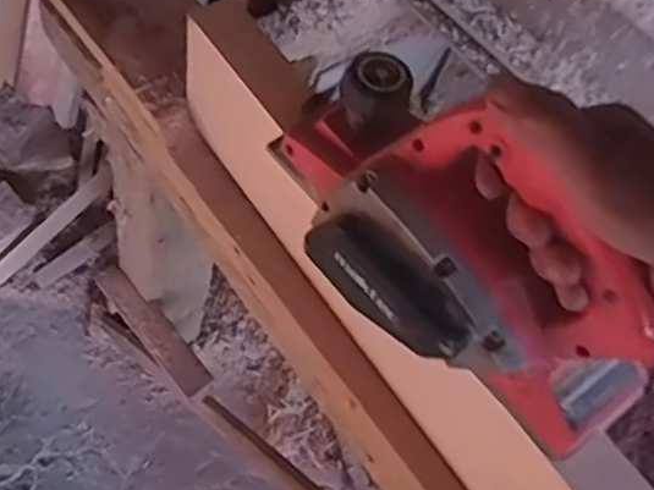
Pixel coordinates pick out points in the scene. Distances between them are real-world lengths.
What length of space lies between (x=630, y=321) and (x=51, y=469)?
998 mm

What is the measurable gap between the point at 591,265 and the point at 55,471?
1.00 m

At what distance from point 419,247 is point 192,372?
0.62 meters

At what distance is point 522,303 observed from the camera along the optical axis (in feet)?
1.43

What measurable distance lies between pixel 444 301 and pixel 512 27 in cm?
57.3

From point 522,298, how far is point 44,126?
3.820ft

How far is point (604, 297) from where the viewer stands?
399 mm

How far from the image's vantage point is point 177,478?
3.898ft

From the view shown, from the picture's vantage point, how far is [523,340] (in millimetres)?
434

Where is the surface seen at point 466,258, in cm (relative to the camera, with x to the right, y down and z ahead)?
(7.4, 0.8, 43.4)

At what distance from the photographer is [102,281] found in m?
1.06

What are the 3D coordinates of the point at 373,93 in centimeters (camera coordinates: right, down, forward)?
(2.5, -8.8, 46.2)

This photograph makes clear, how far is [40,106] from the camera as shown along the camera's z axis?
4.495 ft

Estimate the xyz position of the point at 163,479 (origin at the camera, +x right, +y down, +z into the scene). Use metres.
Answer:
(-0.262, 0.375, 1.182)

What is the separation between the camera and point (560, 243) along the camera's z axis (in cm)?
40.1

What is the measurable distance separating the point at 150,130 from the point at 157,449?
0.68 m

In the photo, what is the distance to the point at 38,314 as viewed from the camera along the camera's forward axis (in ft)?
4.17

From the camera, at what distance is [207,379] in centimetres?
98.8
